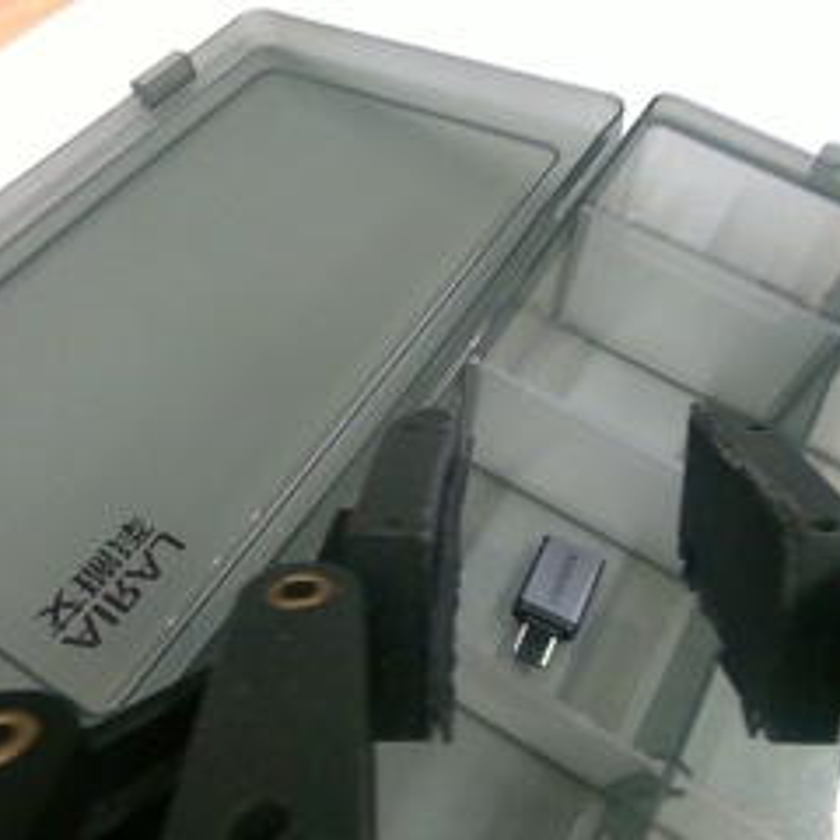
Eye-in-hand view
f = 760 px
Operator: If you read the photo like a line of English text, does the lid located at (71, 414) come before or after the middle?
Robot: before
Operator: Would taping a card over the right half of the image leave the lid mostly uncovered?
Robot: yes
